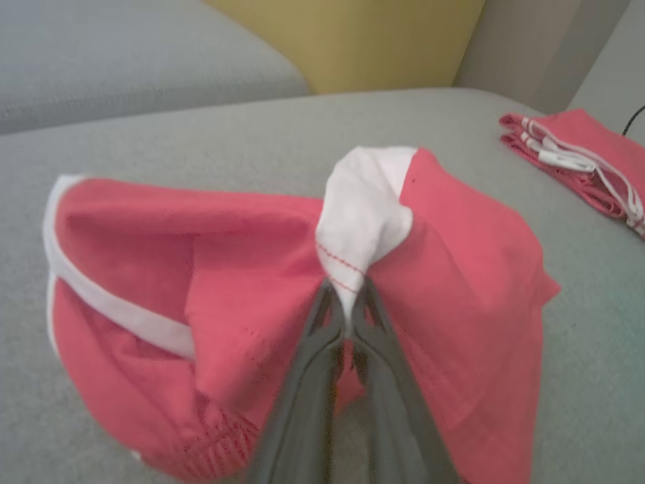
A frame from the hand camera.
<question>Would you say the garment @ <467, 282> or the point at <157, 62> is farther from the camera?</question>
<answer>point at <157, 62></answer>
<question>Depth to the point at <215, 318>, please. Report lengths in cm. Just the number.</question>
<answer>10.7</answer>
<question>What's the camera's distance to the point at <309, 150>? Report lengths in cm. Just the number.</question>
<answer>27.9</answer>
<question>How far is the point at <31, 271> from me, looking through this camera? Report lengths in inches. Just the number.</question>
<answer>6.5</answer>
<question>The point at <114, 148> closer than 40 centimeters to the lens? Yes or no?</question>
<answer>yes</answer>
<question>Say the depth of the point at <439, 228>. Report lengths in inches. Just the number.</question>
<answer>5.6</answer>
